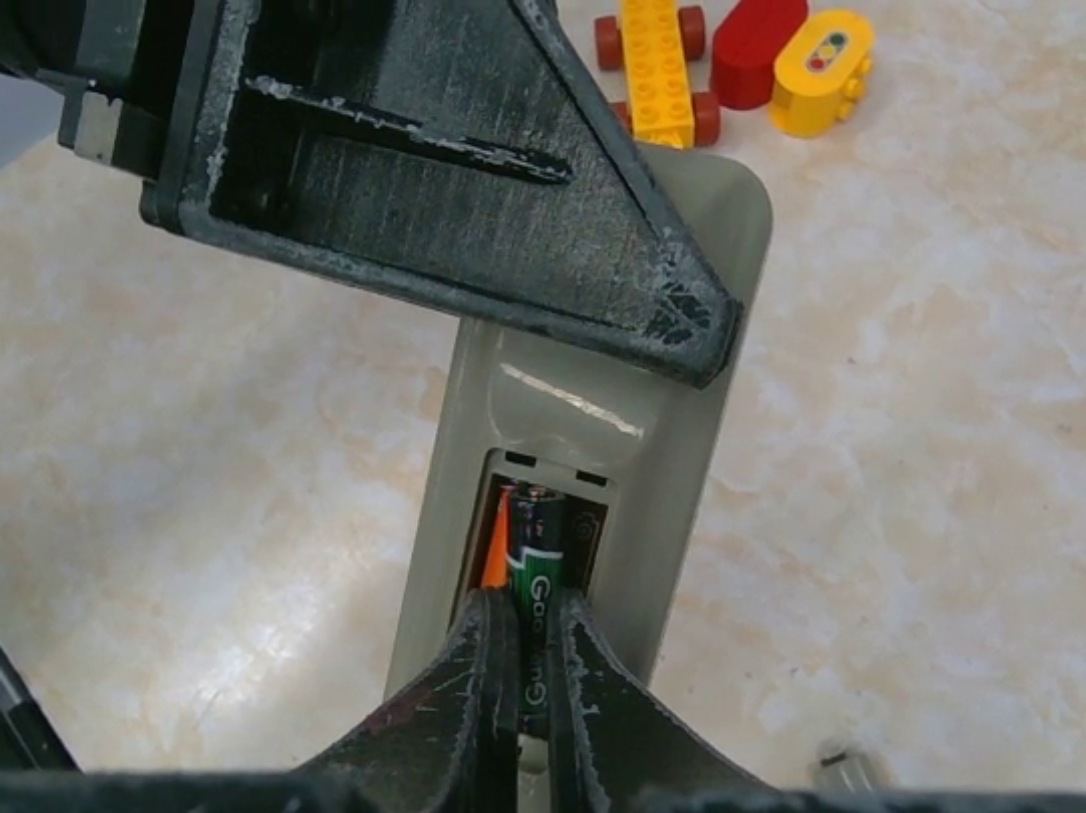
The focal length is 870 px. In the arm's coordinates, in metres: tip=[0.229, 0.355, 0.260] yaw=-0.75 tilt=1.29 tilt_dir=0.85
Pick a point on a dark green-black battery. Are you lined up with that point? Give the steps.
Dark green-black battery: at (534, 502)
Going straight down, the gripper lands at: (598, 765)
Gap right in the picture ≈ 0.001 m
Gap up in the picture ≈ 0.016 m
Picture right, in the arm's axes = (cos(yaw), sin(yaw)) = (cos(-0.75), sin(-0.75)) = (0.732, -0.682)
Picture up, in the arm's axes = (-sin(yaw), cos(yaw)) = (0.682, 0.732)
Move = gap right × picture right + gap up × picture up = 0.001 × (0.732, -0.682) + 0.016 × (0.682, 0.732) = (0.012, 0.011) m
Target = tip + move = (0.229, 0.355) + (0.012, 0.011) = (0.241, 0.366) m
Distance to move = √(0.012² + 0.011²) = 0.016 m
Lined up (within 0.02 m)? 0.016 < 0.02, so yes
